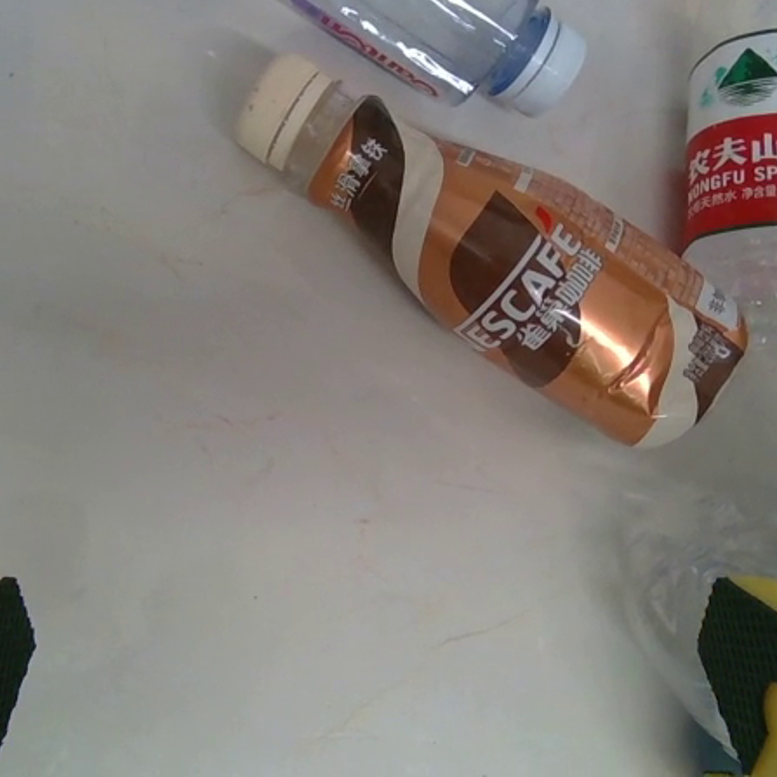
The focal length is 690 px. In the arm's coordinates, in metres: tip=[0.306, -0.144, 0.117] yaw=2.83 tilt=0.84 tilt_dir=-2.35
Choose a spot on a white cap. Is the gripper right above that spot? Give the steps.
White cap: pixel (280, 106)
Going straight down, the gripper lands at: (189, 585)
Error right in the image ≈ 0.012 m
Error up in the image ≈ 0.130 m
Image right, in the arm's axes = (cos(yaw), sin(yaw)) = (cos(2.83), sin(2.83)) = (-0.952, 0.307)
Image up, in the arm's axes = (-sin(yaw), cos(yaw)) = (-0.307, -0.952)
Move = error right × image right + error up × image up = 0.012 × (-0.952, 0.307) + 0.130 × (-0.307, -0.952) = (-0.051, -0.120) m
Target = tip + move = (0.306, -0.144) + (-0.051, -0.120) = (0.255, -0.264) m
Distance to move = √((-0.051)² + (-0.120)²) = 0.130 m
Lined up (within 0.02 m)? 0.130 ≥ 0.02, so no
